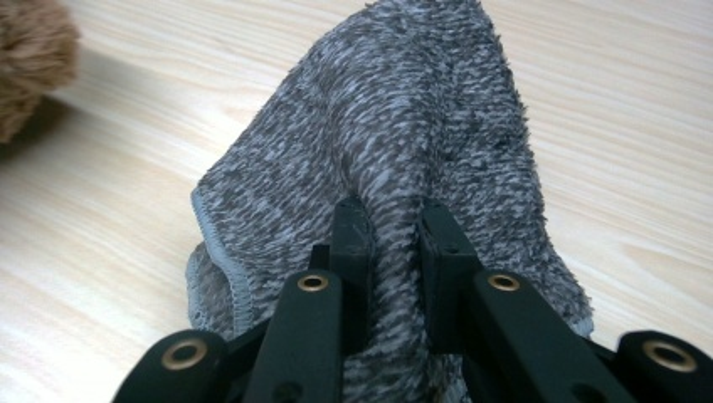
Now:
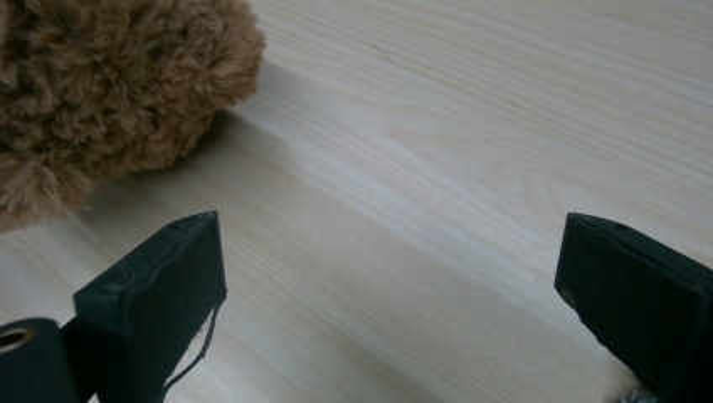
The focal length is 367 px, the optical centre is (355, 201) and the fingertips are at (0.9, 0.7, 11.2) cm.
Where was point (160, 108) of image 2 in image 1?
out of view
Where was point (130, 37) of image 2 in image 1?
out of view
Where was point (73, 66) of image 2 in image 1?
out of view
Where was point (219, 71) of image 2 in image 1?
[18, 53]
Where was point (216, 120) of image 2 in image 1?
[43, 108]
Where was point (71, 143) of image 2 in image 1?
out of view
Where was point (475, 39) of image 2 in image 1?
[307, 28]
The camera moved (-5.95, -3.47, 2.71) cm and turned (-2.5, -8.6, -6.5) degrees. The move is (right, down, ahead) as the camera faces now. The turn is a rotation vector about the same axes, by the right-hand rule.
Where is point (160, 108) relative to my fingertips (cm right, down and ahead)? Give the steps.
In image 1: out of view, so can't triangulate
Depth: about 15.1 cm
Right of the camera = (x - centre x) * depth / focal length = (160 - 355) * 15.1 / 367 = -8.0 cm
Down from the camera = (y - centre y) * depth / focal length = (108 - 201) * 15.1 / 367 = -3.8 cm
From the fingertips = (right, down, depth) - fingertips = (-8.0, -3.8, 15.1) - (0.9, 0.7, 11.2) = (-8.9, -4.5, 3.9) cm
Between the fingers? no
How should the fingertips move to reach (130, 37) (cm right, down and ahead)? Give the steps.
In image 1: out of view, so can't triangulate
Depth: about 13.1 cm
Right of the camera = (x - centre x) * depth / focal length = (130 - 355) * 13.1 / 367 = -8.0 cm
Down from the camera = (y - centre y) * depth / focal length = (37 - 201) * 13.1 / 367 = -5.9 cm
From the fingertips = (right, down, depth) - fingertips = (-8.0, -5.9, 13.1) - (0.9, 0.7, 11.2) = (-8.9, -6.6, 1.9) cm
Between the fingers? no
